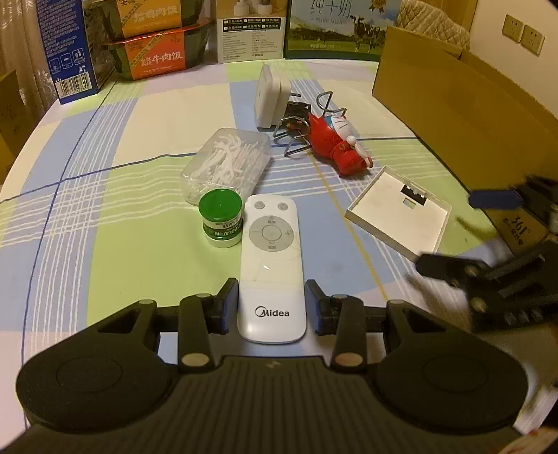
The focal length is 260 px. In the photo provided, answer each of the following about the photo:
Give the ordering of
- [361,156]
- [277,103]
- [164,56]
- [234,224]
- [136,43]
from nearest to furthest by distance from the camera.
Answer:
[234,224], [361,156], [277,103], [136,43], [164,56]

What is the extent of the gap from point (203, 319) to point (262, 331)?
71mm

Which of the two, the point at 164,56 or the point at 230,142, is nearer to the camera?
the point at 230,142

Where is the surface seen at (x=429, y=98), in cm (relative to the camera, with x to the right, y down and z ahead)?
(19.5, -16.3, 26.9)

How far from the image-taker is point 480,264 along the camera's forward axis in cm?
11.8

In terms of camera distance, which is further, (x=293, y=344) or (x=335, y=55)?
(x=335, y=55)

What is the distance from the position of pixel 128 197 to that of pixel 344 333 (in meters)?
0.222

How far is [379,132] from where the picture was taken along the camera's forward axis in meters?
0.312

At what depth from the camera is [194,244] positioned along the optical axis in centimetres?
19.4

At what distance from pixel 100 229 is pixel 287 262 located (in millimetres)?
164

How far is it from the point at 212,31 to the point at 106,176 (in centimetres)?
34.1

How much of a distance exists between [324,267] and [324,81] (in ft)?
1.119

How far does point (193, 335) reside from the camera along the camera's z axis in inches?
2.86

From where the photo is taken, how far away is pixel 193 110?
310mm

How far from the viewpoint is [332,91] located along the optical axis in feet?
1.220

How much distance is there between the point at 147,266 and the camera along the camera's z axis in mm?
179

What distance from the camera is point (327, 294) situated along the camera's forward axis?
0.586ft

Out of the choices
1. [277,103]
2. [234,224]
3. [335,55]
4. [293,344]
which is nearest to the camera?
[293,344]

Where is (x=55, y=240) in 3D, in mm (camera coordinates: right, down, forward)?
(-209, 14, 180)

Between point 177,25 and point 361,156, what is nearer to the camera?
point 361,156

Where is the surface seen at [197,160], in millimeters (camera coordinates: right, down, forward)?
(-72, -58, 219)

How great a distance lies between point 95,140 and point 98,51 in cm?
22.9

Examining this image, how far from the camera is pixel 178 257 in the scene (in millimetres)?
186
